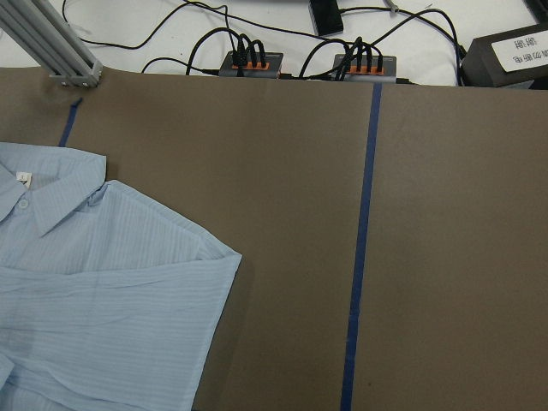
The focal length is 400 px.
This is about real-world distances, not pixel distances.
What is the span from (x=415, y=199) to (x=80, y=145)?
426 mm

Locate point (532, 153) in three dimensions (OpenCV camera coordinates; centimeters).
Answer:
(28.3, -5.6, 43.5)

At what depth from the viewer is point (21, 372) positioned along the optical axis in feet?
1.396

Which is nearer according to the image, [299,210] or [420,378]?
[420,378]

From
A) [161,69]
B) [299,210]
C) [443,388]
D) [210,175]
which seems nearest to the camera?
[443,388]

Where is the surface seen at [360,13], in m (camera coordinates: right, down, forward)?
(0.141, -0.316, 0.655)

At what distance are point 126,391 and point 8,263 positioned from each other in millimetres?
219

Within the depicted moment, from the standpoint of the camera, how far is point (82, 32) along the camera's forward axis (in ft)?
2.393

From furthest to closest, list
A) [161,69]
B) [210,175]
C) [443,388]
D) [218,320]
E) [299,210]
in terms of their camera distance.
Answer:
1. [161,69]
2. [210,175]
3. [299,210]
4. [218,320]
5. [443,388]

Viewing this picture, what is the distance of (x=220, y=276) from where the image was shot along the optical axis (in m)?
0.433

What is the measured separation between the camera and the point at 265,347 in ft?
1.339

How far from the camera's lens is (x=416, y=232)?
42.5 centimetres

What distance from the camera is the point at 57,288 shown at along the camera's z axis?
1.495 feet

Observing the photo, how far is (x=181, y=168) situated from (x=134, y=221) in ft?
0.278

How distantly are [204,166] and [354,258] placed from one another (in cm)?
21.1

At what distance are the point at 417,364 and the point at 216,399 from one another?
0.663 ft

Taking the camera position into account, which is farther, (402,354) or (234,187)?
(234,187)

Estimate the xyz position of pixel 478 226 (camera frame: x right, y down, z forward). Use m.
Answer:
(0.215, 0.024, 0.418)

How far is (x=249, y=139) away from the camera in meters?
0.490

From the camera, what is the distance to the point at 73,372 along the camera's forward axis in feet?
1.386

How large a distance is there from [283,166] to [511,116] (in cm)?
26.7

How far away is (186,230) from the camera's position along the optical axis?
18.13 inches

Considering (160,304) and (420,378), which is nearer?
(420,378)
